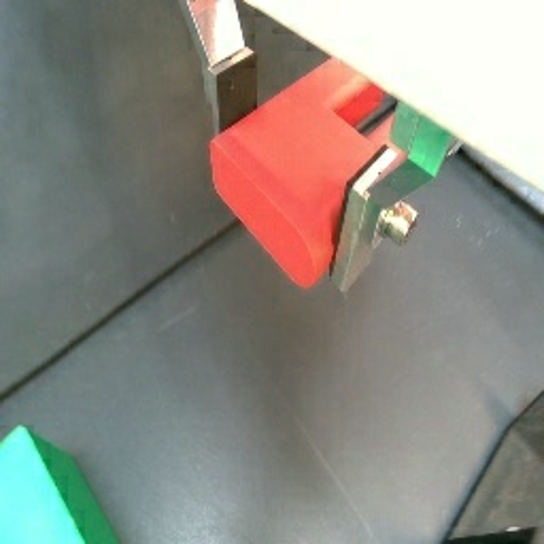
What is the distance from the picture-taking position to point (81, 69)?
0.205m

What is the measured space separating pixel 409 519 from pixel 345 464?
41mm

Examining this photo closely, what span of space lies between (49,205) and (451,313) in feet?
0.922

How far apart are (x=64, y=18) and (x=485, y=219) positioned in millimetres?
335

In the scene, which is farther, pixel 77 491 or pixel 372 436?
pixel 372 436

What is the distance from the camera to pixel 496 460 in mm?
197

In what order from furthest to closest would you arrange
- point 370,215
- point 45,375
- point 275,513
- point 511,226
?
point 511,226
point 45,375
point 275,513
point 370,215

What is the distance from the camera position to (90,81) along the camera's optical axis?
20.8 centimetres

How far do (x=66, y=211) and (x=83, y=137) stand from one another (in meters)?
0.037

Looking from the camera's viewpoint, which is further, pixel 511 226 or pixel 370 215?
pixel 511 226

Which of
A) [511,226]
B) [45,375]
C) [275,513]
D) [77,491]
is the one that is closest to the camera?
[77,491]

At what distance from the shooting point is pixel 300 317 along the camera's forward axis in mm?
241

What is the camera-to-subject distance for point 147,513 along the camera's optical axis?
185 mm

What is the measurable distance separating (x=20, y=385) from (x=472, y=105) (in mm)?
257

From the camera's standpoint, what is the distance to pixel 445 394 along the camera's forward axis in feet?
0.722

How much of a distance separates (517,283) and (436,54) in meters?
0.262

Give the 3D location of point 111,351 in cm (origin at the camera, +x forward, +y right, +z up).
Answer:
(22.4, -10.4, -3.9)

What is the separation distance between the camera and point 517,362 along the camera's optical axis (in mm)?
232

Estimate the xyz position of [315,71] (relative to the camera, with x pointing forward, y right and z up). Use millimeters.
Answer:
(184, 28, 85)

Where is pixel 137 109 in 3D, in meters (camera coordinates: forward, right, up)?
(0.222, -0.086, 0.083)

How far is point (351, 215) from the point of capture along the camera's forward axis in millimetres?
117

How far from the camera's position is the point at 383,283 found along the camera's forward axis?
25.6 centimetres

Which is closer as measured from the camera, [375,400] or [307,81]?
[307,81]
